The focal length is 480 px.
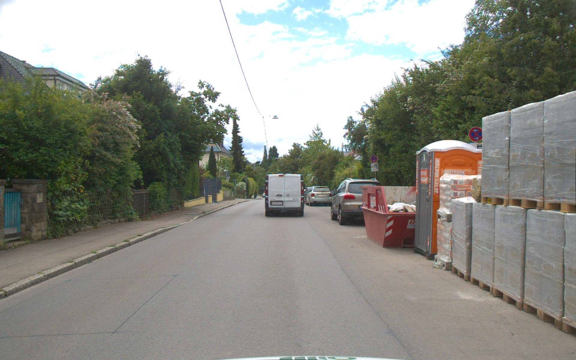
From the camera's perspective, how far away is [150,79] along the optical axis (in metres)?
24.5

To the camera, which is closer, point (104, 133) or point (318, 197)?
point (104, 133)

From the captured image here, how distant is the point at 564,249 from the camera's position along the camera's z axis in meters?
5.26

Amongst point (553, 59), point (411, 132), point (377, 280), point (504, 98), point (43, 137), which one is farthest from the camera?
point (411, 132)

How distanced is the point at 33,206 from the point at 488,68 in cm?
1230

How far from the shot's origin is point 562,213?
5.33 meters

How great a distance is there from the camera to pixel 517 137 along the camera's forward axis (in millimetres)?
6326

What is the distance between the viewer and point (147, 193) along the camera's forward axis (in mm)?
21646

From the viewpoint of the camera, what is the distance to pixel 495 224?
6.93 meters

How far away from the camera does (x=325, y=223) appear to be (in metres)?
18.9

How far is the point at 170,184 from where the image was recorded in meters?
24.9

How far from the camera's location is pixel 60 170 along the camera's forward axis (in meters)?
12.0

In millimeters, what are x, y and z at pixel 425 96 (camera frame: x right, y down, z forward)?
(5213, -3018, 18976)

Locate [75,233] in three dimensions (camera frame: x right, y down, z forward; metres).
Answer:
(-6.09, 1.51, 13.56)

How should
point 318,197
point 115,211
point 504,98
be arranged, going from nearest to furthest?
point 504,98 → point 115,211 → point 318,197

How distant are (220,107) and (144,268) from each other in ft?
64.7

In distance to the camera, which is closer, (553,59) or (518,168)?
(518,168)

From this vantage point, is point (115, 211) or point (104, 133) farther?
point (115, 211)

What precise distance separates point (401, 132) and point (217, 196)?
86.2ft

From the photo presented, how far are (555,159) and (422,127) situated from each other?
565 inches

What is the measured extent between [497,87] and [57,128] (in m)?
11.4

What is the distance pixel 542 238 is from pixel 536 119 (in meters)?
1.36

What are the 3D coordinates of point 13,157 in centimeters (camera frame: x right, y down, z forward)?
(-645, -43, 1119)
